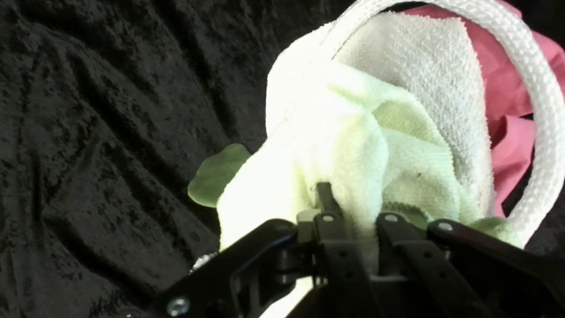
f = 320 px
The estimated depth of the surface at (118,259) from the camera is 366 mm.
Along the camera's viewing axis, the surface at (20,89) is 351 mm out.
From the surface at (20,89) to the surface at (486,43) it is 434 mm.
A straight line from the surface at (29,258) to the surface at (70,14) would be 300 mm long.
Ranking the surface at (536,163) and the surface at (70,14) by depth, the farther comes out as the surface at (70,14).
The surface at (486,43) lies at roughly 186 mm from the camera.
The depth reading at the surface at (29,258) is 404 mm.
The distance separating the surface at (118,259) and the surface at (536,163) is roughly 391 mm.
